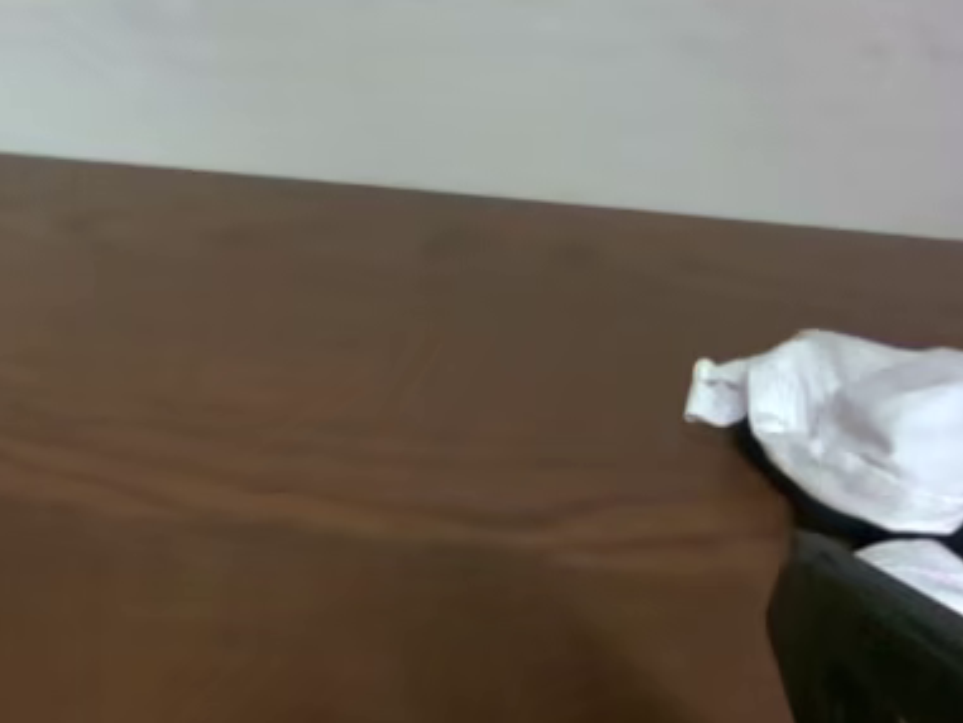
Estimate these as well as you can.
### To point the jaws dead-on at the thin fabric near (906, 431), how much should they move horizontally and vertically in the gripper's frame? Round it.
right: 0.20 m and down: 0.10 m

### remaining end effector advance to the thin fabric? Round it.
0.18 m

